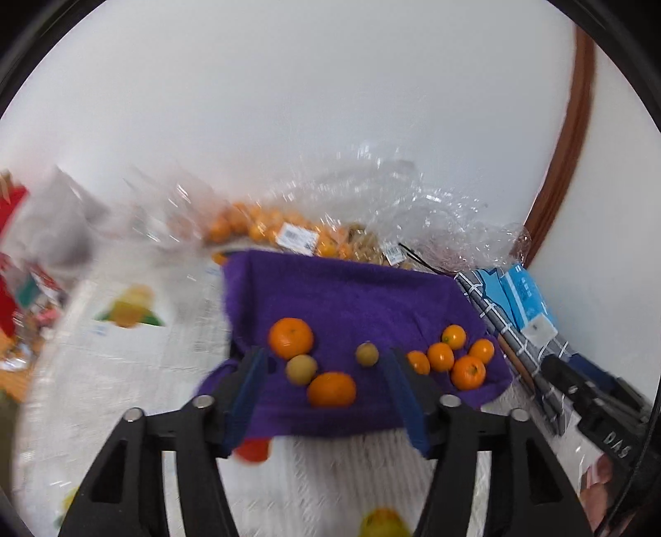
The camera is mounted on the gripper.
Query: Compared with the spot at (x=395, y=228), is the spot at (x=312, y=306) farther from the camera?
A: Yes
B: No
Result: B: No
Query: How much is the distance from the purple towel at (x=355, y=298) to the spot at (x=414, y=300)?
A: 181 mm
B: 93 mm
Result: B: 93 mm
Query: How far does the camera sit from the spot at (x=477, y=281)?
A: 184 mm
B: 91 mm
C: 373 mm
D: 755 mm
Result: C: 373 mm
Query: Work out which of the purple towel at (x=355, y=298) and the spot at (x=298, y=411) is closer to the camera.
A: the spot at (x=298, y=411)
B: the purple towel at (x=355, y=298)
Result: A: the spot at (x=298, y=411)
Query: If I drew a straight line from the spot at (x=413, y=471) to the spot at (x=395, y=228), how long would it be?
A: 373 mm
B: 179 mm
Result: A: 373 mm
